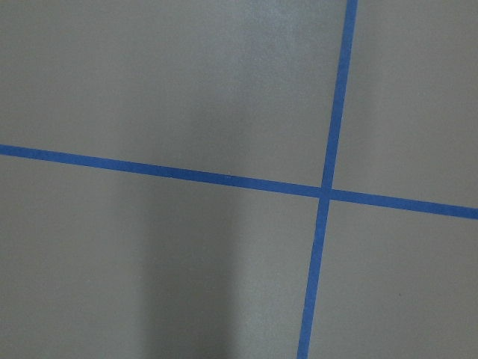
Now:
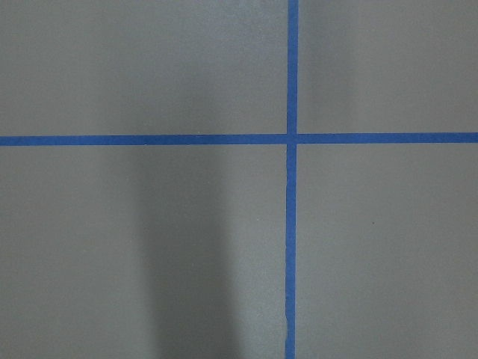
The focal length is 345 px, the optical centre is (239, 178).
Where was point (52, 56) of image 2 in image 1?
[86, 72]
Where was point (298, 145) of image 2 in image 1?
[331, 201]
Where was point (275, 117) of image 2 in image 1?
[311, 169]
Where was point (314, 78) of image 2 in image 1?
[356, 133]
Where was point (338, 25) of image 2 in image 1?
[389, 84]
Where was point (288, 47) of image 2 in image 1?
[334, 98]
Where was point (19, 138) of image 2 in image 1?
[37, 152]
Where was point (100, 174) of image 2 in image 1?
[116, 202]
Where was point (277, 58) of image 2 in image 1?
[321, 108]
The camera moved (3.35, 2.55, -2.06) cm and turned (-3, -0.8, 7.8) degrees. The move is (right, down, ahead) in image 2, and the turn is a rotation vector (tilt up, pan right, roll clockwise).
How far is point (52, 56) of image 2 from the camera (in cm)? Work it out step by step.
Match in image 1: (86, 72)
Lens distortion: small
Corrected for the turn = (86, 72) rotated by (3, 0.8, -7.8) degrees = (75, 75)
Disparity in x = 75 - 52 = 23 px
Pixels from centre = 75 - 239 = -164 px
Depth = (focal length × move right - pixels from centre × move ahead) / disparity = (345 × 3.35 - (-164) × (-2.06)) / 23 = (1155.75 - 337.84) / 23 = 817.91 / 23 = 35.6 cm
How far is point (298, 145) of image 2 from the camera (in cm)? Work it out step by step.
Match in image 1: (331, 201)
Lens distortion: small
Corrected for the turn = (331, 201) rotated by (3, 0.8, -7.8) degrees = (337, 170)
Disparity in x = 337 - 298 = 39 px
Pixels from centre = 337 - 239 = 98 px
Depth = (focal length × move right - pixels from centre × move ahead) / disparity = (345 × 3.35 - 98 × (-2.06)) / 39 = (1155.75 - (-201.88)) / 39 = 1357.63 / 39 = 34.8 cm
